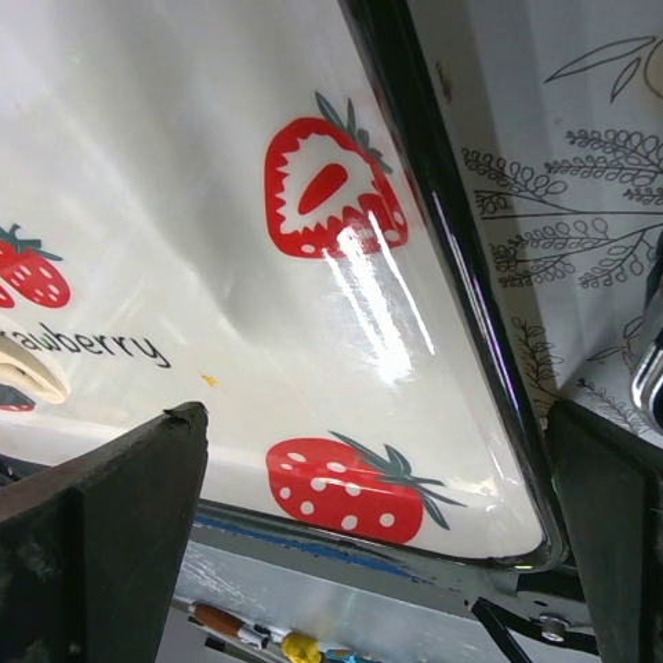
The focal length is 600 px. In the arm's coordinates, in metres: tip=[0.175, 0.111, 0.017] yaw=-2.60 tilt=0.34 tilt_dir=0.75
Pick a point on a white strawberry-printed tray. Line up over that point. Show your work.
White strawberry-printed tray: pixel (100, 176)
Where the gripper would land: (393, 369)
Error right in the image ≈ -0.070 m
Error up in the image ≈ 0.045 m
Image right, in the arm's axes = (cos(yaw), sin(yaw)) = (cos(-2.60), sin(-2.60)) = (-0.857, -0.516)
Image up, in the arm's axes = (-sin(yaw), cos(yaw)) = (0.516, -0.857)
Move = error right · image right + error up · image up = -0.070 · (-0.857, -0.516) + 0.045 · (0.516, -0.857) = (0.083, -0.002) m
Target = tip + move = (0.175, 0.111) + (0.083, -0.002) = (0.258, 0.109) m
Distance to move = √(0.083² + (-0.002)²) = 0.083 m
Lined up already (within 0.02 m)? 0.083 ≥ 0.02, so no
